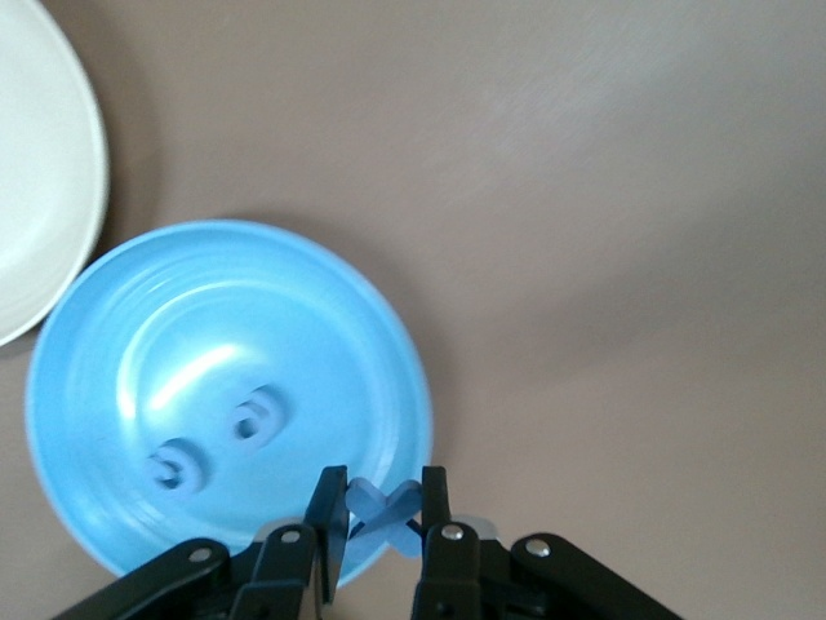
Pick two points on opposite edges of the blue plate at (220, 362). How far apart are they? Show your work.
Real span: about 19.4 cm
Edges: (32, 456), (393, 312)
Apparent span = sqrt((393 - 32)^2 + (456 - 312)^2) = 389 px
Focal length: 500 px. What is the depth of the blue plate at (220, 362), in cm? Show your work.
Depth = focal length * real span / apparent span = 500 * 19.4 / 389 = 24.9 cm
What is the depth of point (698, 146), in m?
0.241
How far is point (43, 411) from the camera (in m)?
0.245
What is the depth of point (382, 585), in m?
0.278
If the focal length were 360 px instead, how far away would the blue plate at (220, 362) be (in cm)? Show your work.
Depth = focal length * real span / apparent span = 360 * 19.4 / 389 = 18.0 cm
